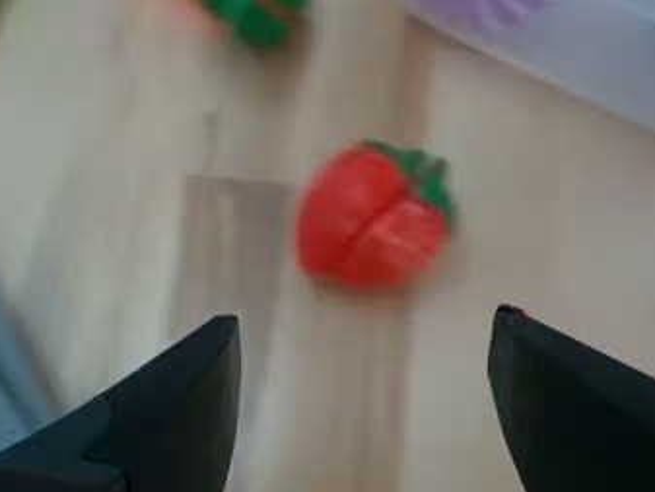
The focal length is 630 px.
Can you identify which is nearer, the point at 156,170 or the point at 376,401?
the point at 376,401

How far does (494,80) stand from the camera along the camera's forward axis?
22.8cm

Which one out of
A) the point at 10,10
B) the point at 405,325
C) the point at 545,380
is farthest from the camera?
the point at 10,10

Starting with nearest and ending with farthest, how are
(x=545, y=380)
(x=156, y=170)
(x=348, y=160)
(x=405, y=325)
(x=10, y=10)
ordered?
(x=545, y=380) < (x=348, y=160) < (x=405, y=325) < (x=156, y=170) < (x=10, y=10)

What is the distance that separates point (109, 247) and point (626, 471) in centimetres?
18.2

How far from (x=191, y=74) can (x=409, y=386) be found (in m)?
0.139

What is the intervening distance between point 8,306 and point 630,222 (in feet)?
0.682

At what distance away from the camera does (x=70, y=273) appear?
0.211 metres

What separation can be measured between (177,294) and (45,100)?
98mm

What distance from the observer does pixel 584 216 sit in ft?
0.684

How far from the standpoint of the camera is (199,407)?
0.258 feet

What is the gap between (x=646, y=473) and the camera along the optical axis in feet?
0.216

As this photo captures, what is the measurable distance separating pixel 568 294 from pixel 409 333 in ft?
0.168

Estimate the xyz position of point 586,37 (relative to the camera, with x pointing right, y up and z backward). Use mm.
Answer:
(76, 61, -187)

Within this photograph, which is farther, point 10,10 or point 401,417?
point 10,10

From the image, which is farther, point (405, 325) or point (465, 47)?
point (465, 47)

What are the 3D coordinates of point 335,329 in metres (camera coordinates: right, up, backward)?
(0.002, -0.026, -0.201)

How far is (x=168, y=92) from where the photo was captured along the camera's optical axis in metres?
0.234

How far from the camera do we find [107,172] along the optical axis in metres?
0.224

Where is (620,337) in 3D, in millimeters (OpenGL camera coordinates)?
(89, -28, -195)

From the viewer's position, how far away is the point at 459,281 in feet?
0.667

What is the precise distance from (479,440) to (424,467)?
1.8 centimetres

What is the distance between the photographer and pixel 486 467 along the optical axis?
0.184 meters
